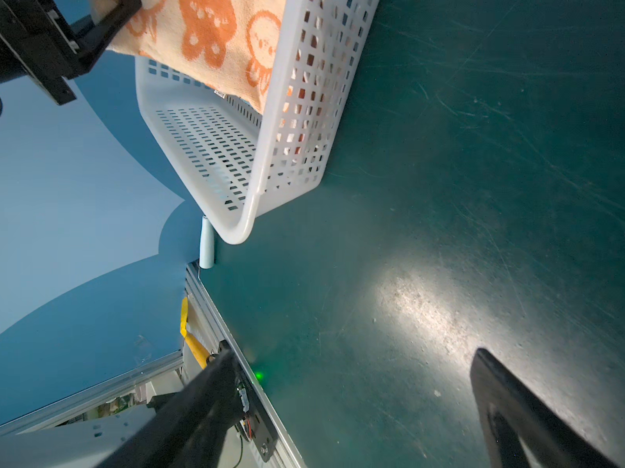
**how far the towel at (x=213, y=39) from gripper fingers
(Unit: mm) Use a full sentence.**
From the fingertips, the distance to the towel comes to 290 mm.

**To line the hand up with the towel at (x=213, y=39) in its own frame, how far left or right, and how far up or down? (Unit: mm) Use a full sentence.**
Aligning the claw with the towel at (x=213, y=39) in the gripper's own frame takes 124 mm left and 117 mm up.

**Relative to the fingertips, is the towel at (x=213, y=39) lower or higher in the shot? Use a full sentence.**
The towel at (x=213, y=39) is higher in the shot.

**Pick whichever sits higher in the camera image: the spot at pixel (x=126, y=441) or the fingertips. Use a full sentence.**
The fingertips are higher in the camera image.

